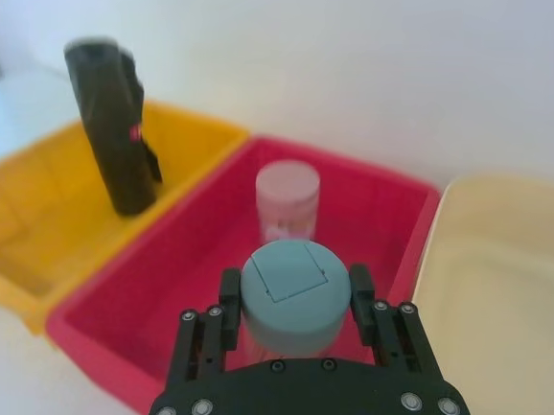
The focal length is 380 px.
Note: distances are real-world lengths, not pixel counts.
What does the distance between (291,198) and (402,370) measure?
16.5 cm

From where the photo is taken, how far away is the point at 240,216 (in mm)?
367

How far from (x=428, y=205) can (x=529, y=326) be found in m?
0.12

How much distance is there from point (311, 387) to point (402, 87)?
12.56 inches

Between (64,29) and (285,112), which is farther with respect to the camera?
(64,29)

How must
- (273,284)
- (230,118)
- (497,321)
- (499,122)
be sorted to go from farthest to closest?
(230,118) → (499,122) → (497,321) → (273,284)

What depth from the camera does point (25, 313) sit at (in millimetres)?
223

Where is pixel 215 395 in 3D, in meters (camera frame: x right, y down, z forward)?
(-0.017, 0.051, 0.103)

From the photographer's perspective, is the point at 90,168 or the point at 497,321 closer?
the point at 497,321

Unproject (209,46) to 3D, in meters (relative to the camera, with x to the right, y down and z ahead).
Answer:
(-0.078, -0.187, 0.432)

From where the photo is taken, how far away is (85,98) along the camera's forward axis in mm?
289

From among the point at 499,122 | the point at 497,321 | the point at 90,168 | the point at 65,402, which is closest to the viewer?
the point at 65,402

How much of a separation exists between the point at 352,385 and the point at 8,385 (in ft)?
0.86

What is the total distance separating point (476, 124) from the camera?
1.125 ft

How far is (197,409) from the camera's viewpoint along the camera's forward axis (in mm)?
99

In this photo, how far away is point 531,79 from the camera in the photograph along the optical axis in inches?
11.80

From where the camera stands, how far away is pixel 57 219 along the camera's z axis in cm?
37.2

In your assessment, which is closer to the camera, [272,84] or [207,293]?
[207,293]

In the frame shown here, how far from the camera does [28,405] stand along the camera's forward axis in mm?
248

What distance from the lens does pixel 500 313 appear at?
0.30m

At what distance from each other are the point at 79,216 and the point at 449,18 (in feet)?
1.25

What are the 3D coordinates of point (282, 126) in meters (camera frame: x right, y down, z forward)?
(0.006, -0.098, 0.449)

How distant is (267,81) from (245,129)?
0.09 meters
